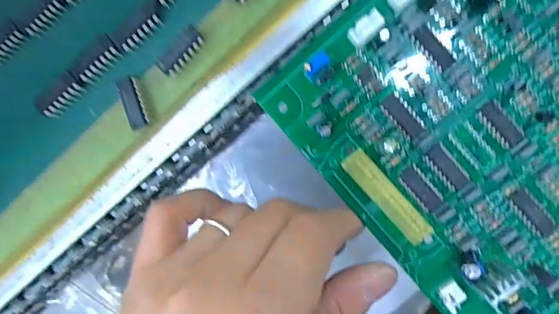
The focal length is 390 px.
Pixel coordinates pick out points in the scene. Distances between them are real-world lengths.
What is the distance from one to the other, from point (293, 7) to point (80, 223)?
119 millimetres

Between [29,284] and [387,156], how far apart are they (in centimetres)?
16.0

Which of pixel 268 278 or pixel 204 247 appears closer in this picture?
pixel 268 278

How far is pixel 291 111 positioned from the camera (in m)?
0.152

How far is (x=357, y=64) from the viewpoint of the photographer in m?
0.149

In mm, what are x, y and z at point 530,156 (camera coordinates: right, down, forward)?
(95, 0, 147)

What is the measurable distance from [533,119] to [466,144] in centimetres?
2.5

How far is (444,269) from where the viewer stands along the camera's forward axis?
0.151m

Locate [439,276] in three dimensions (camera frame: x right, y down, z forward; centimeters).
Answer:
(6.2, 4.6, 15.2)

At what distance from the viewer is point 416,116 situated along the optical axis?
14.8 cm

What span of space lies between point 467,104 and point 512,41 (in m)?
0.027

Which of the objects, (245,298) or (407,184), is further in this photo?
(407,184)

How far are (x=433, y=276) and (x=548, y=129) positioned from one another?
70 millimetres

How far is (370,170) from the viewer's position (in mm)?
152

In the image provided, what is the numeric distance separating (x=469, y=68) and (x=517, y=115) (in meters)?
0.025

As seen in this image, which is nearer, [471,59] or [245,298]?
[245,298]

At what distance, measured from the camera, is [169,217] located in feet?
0.469

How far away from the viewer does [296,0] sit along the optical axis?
138 mm

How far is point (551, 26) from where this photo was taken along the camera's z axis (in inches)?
5.53

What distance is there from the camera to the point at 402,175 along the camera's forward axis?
15.0 cm

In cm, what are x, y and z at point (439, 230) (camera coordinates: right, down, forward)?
(6.2, 2.8, 15.1)
